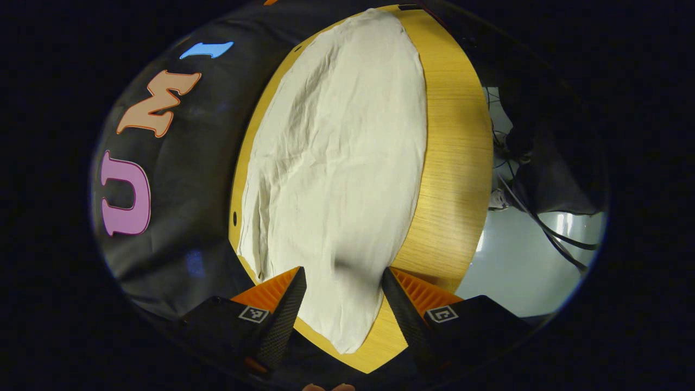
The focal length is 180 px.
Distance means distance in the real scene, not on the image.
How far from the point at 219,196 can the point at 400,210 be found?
25.95 inches

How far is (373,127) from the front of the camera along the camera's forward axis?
0.488 feet

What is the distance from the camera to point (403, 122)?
12.8 centimetres

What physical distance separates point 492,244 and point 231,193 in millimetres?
1322

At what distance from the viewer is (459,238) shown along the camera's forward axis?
10.1 centimetres

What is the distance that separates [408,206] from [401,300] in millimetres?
76

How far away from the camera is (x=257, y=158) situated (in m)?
0.36

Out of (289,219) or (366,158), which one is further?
(289,219)

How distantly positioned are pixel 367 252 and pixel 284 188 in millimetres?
165

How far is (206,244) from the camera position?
0.48 m

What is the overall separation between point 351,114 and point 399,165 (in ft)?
0.30

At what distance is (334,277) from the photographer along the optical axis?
0.17 metres

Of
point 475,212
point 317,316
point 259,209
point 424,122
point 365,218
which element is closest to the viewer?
point 475,212

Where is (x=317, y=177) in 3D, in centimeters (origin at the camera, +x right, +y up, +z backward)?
(-3.3, 2.8, -19.5)

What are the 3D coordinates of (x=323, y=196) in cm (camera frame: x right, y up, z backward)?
(-2.6, 0.4, -18.6)

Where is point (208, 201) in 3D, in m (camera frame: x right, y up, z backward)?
(-0.509, -0.006, -0.489)

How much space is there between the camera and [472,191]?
0.10m

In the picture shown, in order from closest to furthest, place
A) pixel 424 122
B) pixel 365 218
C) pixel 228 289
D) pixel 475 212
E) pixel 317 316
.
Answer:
pixel 475 212, pixel 424 122, pixel 365 218, pixel 317 316, pixel 228 289

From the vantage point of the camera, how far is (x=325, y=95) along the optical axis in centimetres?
20.6

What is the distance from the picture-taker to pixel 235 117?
0.49 meters

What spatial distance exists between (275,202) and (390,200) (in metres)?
0.19

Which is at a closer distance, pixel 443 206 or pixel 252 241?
pixel 443 206

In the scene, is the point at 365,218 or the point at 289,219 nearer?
the point at 365,218
